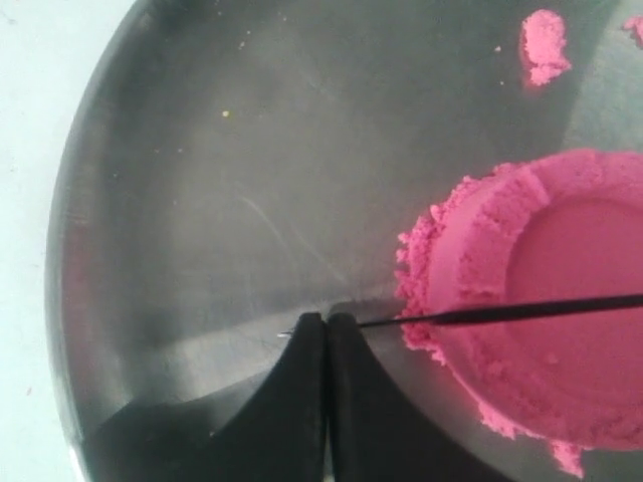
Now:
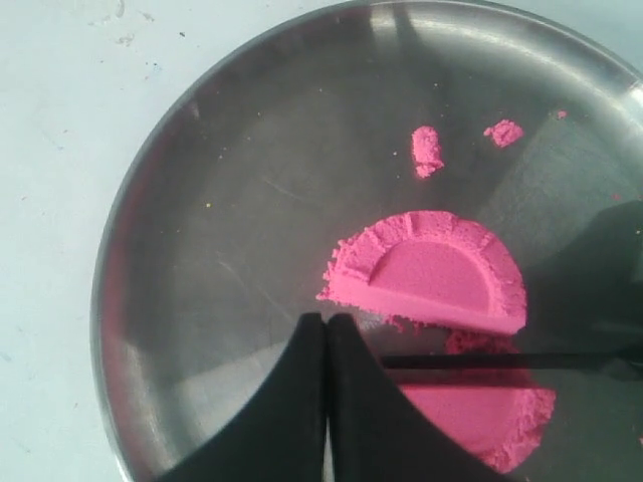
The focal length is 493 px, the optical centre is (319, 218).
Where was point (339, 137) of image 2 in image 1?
[417, 21]
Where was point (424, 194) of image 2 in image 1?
[542, 109]
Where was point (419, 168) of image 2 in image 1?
[535, 70]
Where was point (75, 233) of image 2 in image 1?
[30, 151]
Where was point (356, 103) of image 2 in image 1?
out of view
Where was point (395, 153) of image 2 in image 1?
[498, 48]
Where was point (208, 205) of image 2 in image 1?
[225, 113]
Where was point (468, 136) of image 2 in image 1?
[605, 26]
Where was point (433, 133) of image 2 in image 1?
[558, 18]
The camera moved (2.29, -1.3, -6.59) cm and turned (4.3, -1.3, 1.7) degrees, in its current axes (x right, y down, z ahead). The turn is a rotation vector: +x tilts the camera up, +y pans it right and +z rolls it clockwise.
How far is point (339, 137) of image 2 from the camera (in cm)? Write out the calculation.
In image 1: (417, 21)
Lens distortion: small
With the camera's turn undone = (417, 21) rotated by (-4.3, 1.3, -1.7) degrees = (421, 59)
Parallax in x = 421 - 339 = 82 px
Pixels from centre = 421 - 319 = 102 px
Depth = (focal length * move right - pixels from centre * move ahead) / parallax = (493 * 2.29 - 102 * (-6.59)) / 82 = (1128.97 - (-672.18)) / 82 = 1801.15 / 82 = 22.0 cm
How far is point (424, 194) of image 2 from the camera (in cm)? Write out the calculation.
In image 1: (542, 109)
Lens distortion: small
With the camera's turn undone = (542, 109) rotated by (-4.3, 1.3, -1.7) degrees = (550, 140)
Parallax in x = 550 - 424 = 126 px
Pixels from centre = 550 - 319 = 231 px
Depth = (focal length * move right - pixels from centre * move ahead) / parallax = (493 * 2.29 - 231 * (-6.59)) / 126 = (1128.97 - (-1522.29)) / 126 = 2651.26 / 126 = 21.0 cm
